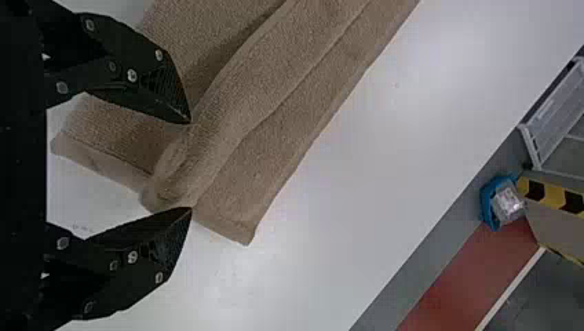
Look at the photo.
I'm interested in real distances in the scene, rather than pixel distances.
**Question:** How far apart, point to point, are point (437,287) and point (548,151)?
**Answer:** 1091 mm

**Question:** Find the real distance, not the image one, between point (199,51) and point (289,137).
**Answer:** 98 mm

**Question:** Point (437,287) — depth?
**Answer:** 1893 mm

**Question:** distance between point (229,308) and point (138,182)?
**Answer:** 154 mm

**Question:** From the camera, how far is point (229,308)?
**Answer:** 292 mm

